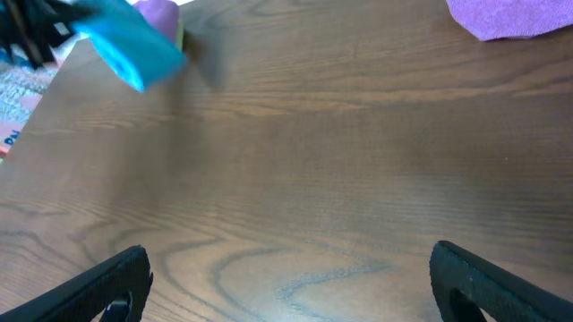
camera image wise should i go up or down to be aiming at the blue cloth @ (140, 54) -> Up
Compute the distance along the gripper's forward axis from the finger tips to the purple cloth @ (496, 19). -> Roughly 26.6 centimetres
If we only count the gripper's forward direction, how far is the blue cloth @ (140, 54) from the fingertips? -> Roughly 35.0 centimetres
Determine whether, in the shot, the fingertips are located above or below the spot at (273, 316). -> Above
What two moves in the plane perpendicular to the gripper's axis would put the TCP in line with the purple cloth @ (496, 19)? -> Right: 22.1 centimetres, then up: 8.0 centimetres
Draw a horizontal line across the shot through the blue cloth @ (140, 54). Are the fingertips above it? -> No
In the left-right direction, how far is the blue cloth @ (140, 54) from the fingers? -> Left: 20.1 centimetres
